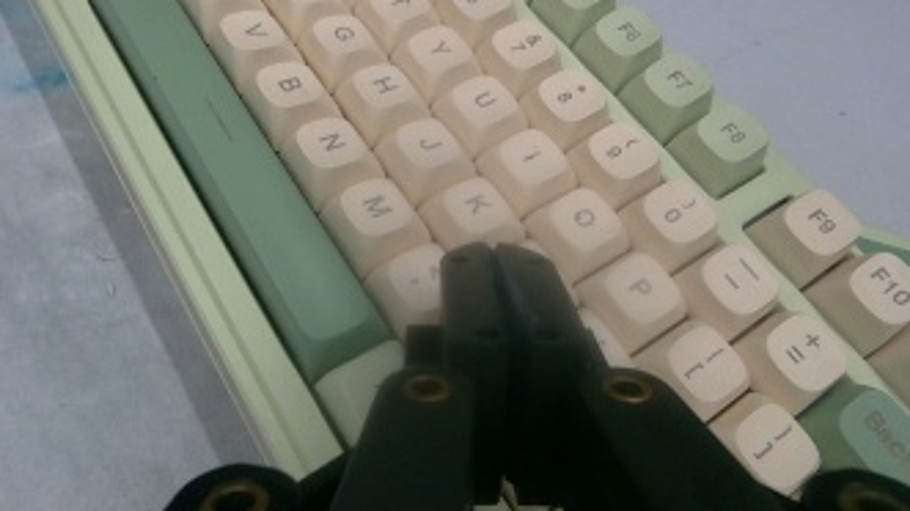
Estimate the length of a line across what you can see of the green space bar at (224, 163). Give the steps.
Physical span ≈ 1.7 cm
Opposite edges: (194, 181), (265, 140)
Apparent span = √((265 − 194)² + (181 − 140)²) = 82 px
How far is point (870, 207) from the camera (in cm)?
19.6
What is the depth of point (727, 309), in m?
0.12
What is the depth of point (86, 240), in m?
0.14
